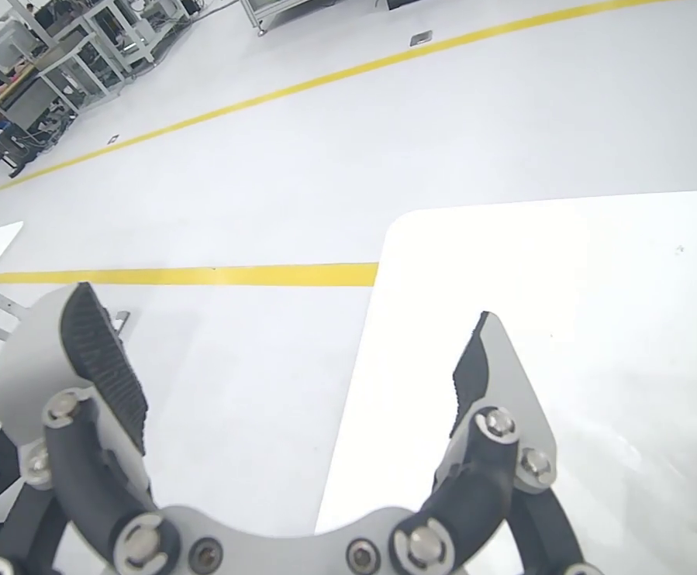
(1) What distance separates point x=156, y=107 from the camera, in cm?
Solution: Depth: 312.6 centimeters.
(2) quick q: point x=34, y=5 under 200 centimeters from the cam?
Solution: No
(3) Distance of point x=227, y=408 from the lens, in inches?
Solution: It's about 49.4 inches away.
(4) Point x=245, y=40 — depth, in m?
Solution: Around 3.168 meters.
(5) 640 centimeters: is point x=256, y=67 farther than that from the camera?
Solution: No
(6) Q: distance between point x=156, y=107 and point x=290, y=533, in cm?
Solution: It's about 352.3 centimeters.
